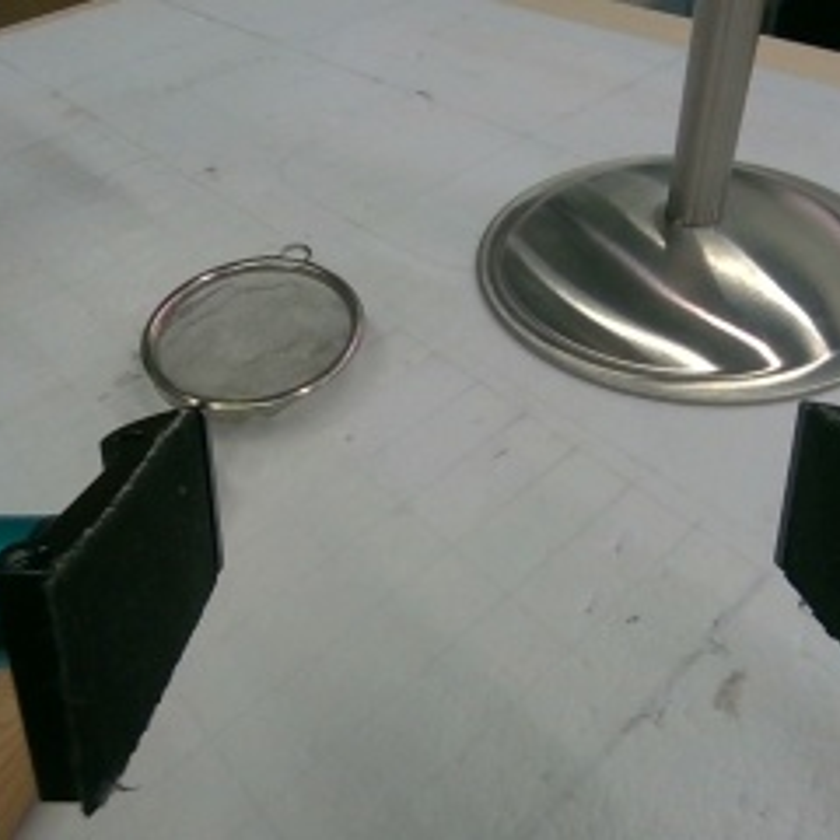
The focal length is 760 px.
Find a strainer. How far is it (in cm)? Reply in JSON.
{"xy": [253, 330], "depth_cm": 26.6}
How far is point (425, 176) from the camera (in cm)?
33.2
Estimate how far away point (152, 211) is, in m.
0.33
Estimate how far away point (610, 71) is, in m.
0.39
